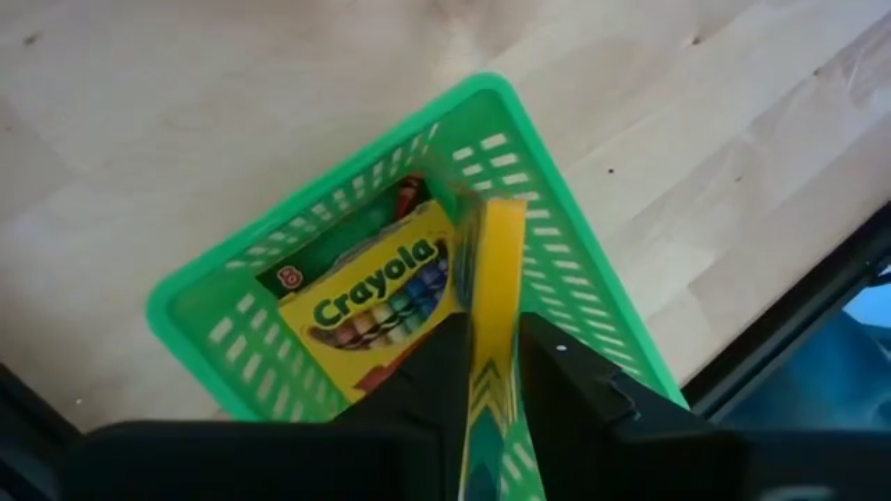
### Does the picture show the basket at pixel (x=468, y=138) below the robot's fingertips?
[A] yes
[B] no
[B]

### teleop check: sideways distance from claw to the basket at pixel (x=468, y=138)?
0.4 cm to the left.

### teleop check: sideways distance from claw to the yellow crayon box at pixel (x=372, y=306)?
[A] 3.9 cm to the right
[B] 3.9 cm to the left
[B]

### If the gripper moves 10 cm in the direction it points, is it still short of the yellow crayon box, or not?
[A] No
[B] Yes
[A]

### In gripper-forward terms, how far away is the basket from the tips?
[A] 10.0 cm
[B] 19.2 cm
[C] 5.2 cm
[C]

